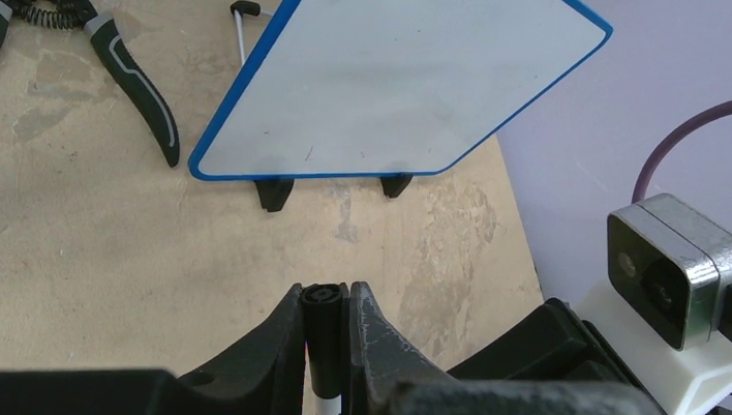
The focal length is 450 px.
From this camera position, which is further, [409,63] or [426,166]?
[426,166]

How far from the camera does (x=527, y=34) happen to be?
31.1 centimetres

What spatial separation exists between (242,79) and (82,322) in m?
0.17

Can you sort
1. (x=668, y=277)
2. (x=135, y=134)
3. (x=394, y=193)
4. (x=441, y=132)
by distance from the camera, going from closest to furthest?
(x=668, y=277)
(x=135, y=134)
(x=441, y=132)
(x=394, y=193)

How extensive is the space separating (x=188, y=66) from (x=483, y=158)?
42.0 cm

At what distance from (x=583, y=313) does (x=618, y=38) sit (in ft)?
1.74

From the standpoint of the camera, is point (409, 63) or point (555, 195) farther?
point (555, 195)

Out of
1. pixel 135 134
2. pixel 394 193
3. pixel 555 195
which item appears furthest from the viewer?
pixel 555 195

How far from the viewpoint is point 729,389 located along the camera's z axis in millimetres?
149

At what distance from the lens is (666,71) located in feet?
1.83

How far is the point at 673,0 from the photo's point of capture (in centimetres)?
54.0

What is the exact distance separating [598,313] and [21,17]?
1.122 ft

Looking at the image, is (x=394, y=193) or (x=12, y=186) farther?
(x=394, y=193)

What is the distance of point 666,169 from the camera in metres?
0.58

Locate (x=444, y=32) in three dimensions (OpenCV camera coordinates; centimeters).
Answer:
(4.7, -10.5, 26.9)

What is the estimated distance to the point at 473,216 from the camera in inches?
22.55

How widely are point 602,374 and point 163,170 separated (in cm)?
27.6

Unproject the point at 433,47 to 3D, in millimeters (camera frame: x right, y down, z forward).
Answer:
(42, -100, 278)

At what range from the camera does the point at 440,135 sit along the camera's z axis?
0.41 metres

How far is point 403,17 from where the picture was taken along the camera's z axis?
240 millimetres

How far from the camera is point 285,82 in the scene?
0.25 metres

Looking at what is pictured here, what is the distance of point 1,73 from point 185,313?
6.85 inches

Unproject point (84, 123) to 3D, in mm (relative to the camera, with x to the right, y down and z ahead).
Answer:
(-173, -51, 268)
